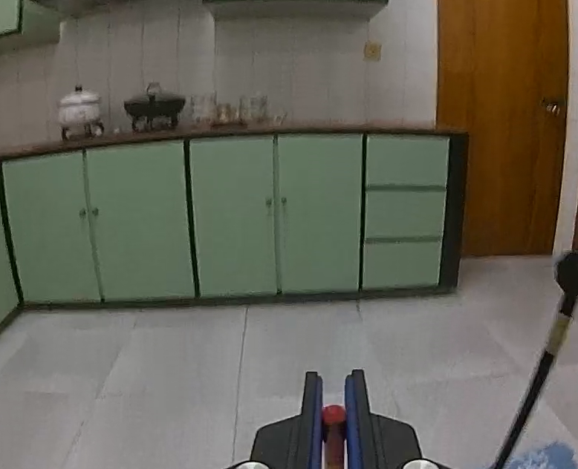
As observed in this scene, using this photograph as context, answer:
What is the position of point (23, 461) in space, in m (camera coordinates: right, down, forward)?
(-0.796, 0.636, 1.044)

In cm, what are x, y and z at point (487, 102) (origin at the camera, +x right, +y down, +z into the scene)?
(111.2, -77.1, 234.5)

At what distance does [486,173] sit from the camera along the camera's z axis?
2.462 meters

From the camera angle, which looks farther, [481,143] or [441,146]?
[481,143]

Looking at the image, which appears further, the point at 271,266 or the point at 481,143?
the point at 481,143

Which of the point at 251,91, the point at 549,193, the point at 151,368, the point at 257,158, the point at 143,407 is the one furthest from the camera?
the point at 549,193

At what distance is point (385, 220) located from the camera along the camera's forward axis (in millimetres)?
1954

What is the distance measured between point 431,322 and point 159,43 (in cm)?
193.8

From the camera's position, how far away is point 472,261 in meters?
2.524

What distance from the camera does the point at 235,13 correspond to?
2047mm

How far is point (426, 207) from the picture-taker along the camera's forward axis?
1941mm

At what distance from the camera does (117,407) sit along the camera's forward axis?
132.3 centimetres

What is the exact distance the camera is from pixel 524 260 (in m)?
2.535

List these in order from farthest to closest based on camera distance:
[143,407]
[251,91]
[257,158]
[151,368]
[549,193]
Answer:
[549,193] → [251,91] → [257,158] → [151,368] → [143,407]

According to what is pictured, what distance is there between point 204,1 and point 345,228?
3.893 ft

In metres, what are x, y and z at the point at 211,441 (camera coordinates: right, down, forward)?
(-0.231, 0.584, 1.188)

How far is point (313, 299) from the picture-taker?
2.071m

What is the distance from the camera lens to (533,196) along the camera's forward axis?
2512 mm

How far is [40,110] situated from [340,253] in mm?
1853

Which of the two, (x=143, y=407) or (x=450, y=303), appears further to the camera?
(x=450, y=303)

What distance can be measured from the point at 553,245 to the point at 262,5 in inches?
89.44

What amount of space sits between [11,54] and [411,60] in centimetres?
228.3

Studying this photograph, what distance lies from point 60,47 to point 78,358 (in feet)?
5.529
